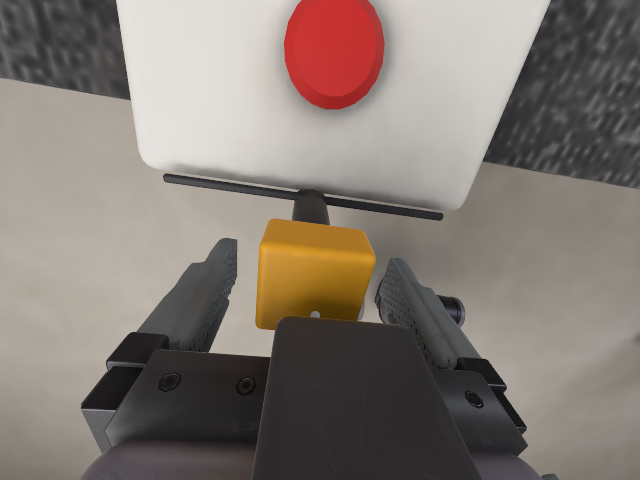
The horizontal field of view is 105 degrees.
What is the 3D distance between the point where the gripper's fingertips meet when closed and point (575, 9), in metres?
0.244

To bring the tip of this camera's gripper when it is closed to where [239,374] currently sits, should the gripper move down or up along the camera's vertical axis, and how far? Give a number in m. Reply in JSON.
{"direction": "down", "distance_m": 0.017}

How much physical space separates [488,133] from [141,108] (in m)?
0.148

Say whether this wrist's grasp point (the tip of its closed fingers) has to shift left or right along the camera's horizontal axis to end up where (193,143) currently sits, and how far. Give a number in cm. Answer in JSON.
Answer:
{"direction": "left", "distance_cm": 5.0}

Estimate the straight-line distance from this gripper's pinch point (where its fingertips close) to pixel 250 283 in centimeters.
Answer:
109.1

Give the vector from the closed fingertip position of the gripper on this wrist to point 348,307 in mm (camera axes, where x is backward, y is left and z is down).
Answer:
(94, -12, 0)

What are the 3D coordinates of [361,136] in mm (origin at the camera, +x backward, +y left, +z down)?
(-106, -18, -45)

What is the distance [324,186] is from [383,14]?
0.218 ft

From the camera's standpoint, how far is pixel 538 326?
55.16 inches

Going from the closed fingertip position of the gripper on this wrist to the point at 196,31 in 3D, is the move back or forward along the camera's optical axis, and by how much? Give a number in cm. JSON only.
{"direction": "back", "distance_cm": 6.9}

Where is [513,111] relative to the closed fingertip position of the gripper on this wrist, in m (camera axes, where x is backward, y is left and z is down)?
(-0.030, -0.153, -0.116)

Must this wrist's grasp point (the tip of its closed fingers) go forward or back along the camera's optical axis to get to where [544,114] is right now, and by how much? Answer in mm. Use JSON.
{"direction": "forward", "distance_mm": 32}

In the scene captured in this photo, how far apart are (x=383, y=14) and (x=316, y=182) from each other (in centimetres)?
6.6

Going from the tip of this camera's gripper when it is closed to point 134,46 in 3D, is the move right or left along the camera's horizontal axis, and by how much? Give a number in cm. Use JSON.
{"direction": "left", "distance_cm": 6.4}

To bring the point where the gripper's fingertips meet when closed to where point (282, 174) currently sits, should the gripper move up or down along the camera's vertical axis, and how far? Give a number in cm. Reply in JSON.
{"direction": "up", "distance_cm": 4.7}

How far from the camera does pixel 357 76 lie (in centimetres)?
8.7

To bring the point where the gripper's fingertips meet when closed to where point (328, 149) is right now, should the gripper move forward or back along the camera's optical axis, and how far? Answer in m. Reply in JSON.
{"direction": "back", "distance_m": 0.049}

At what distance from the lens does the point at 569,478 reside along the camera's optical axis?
2312 millimetres

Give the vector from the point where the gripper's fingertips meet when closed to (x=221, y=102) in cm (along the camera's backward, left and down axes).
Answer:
(5.9, 3.5, -7.3)

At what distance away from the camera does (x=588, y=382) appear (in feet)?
5.445
